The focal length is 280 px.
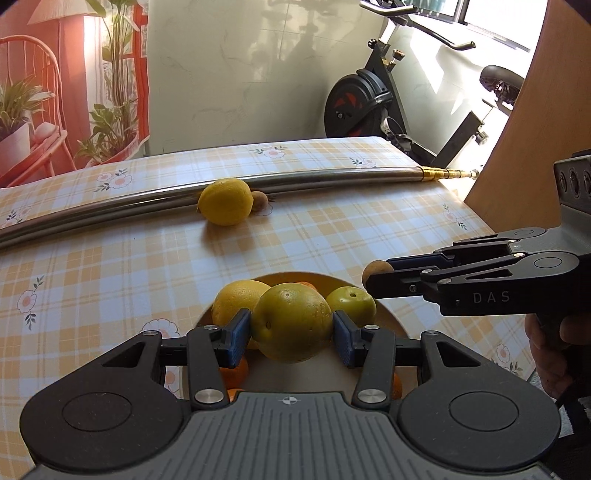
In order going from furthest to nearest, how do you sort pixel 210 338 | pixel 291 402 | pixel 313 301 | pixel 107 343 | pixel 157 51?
pixel 157 51 → pixel 107 343 → pixel 313 301 → pixel 210 338 → pixel 291 402

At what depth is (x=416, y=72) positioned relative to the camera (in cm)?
107.3

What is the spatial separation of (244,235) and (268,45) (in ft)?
4.177

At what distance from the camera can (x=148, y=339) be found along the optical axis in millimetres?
84

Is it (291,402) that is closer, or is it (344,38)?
(291,402)

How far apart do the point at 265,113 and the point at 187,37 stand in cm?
61.8

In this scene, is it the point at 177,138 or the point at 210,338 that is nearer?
the point at 210,338

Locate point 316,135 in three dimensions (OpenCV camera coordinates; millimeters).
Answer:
(165, -712, 1622)

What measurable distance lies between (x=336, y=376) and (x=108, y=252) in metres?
0.272

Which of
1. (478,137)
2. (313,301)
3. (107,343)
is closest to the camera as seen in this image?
(313,301)

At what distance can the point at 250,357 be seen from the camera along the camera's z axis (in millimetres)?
215

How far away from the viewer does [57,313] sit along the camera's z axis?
0.653 ft

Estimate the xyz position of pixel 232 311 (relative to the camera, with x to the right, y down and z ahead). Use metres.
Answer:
(-0.041, 0.044, 0.191)

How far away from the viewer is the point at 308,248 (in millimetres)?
320

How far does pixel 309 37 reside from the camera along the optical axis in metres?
1.142

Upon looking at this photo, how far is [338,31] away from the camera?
45.62 inches

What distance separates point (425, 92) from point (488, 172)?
2.994 feet

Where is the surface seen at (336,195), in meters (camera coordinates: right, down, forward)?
(0.069, -0.082, 0.406)

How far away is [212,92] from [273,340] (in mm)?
1383

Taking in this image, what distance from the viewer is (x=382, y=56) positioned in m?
0.946

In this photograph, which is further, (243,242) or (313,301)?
(243,242)

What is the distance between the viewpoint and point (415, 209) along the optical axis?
41.8cm

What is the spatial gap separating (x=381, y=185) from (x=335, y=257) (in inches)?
8.14
